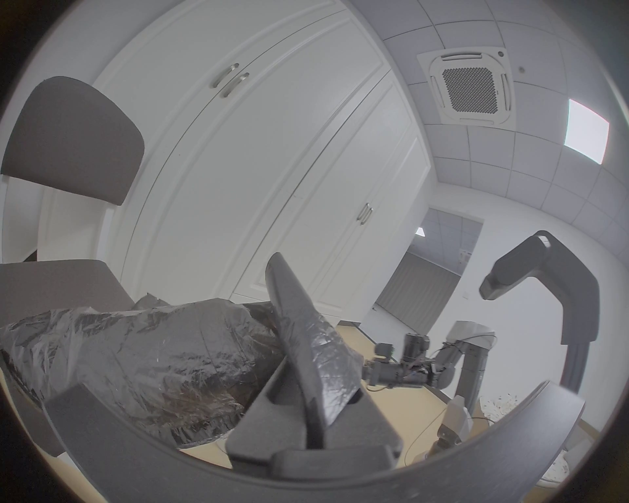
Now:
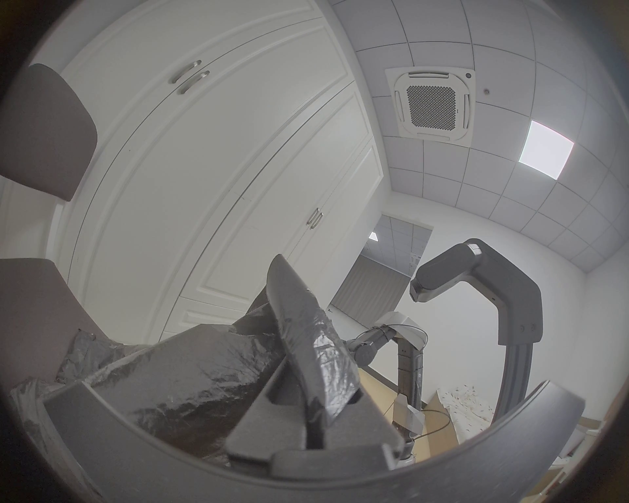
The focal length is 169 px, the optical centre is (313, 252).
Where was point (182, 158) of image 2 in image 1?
[233, 159]
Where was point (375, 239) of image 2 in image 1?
[422, 234]
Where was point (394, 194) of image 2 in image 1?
[441, 185]
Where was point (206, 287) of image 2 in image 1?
[259, 283]
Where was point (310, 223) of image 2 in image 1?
[360, 218]
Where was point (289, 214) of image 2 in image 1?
[340, 210]
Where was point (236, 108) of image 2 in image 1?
[280, 107]
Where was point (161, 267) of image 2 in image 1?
[215, 265]
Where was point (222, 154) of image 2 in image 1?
[272, 153]
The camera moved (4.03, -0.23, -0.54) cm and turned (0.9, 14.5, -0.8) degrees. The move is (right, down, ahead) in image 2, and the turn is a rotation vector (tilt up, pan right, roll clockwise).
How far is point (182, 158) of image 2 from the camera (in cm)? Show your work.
Match in image 1: (233, 159)
Lens distortion: too large to triangulate
Depth ≈ 38.0 cm
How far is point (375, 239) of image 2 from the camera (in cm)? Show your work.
Match in image 1: (422, 234)
Lens distortion: too large to triangulate
Depth ≈ 507.2 cm
